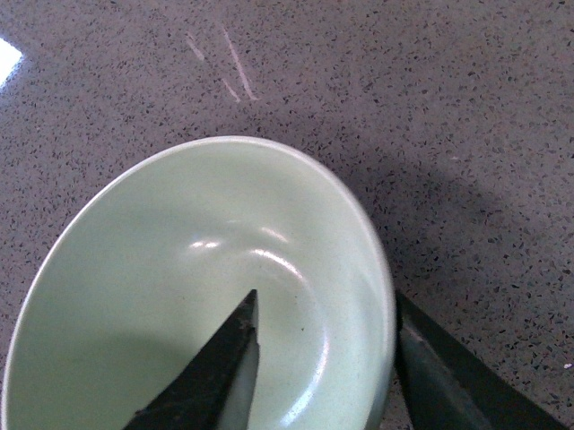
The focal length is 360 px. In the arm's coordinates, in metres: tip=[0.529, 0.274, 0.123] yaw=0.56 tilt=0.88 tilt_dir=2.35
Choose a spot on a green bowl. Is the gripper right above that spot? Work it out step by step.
Green bowl: at (218, 219)
Where the gripper would land: (334, 311)
Gap right in the picture ≈ -0.049 m
Gap up in the picture ≈ 0.039 m
Picture right, in the arm's axes = (cos(yaw), sin(yaw)) = (cos(0.56), sin(0.56)) = (0.847, 0.531)
Picture up, in the arm's axes = (-sin(yaw), cos(yaw)) = (-0.531, 0.847)
Move = gap right × picture right + gap up × picture up = -0.049 × (0.847, 0.531) + 0.039 × (-0.531, 0.847) = (-0.062, 0.007) m
Goal = tip + move = (0.529, 0.274) + (-0.062, 0.007) = (0.467, 0.281) m
Distance to move = √((-0.062)² + 0.007²) = 0.062 m
Lined up (within 0.02 m)? 0.062 ≥ 0.02, so no
